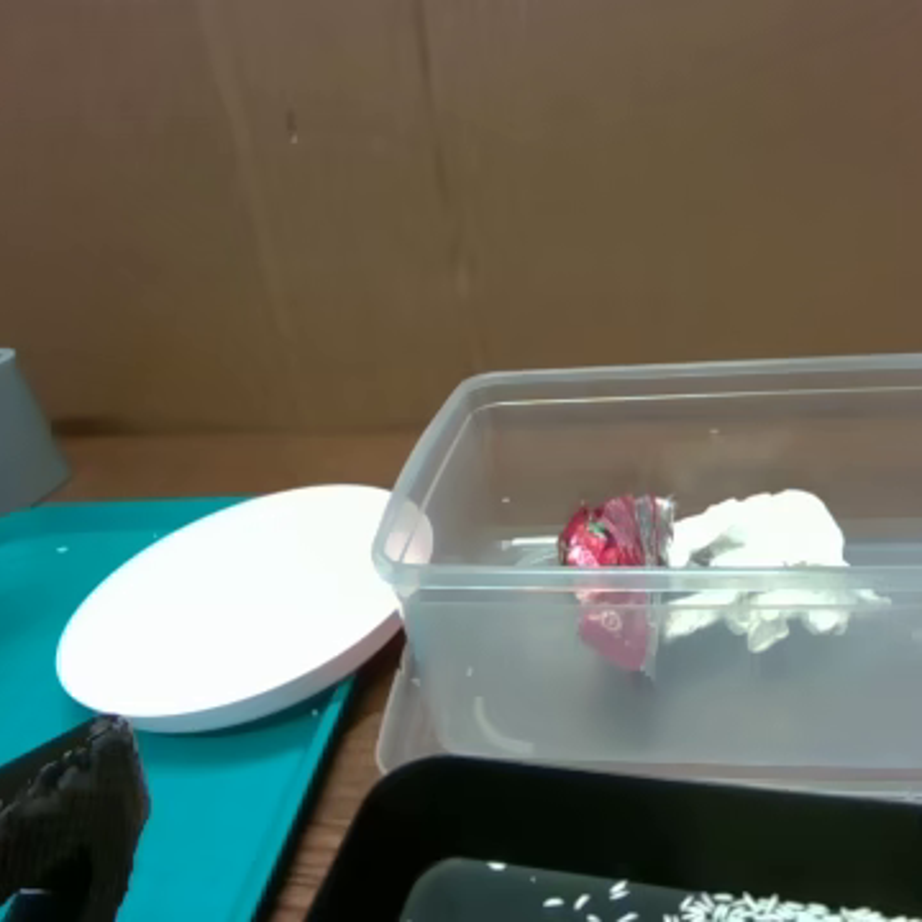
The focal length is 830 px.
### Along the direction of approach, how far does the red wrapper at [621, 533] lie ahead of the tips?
About 28.2 centimeters

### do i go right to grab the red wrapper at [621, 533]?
Yes

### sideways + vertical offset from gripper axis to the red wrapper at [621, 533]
Right: 4.0 centimeters; down: 13.1 centimeters

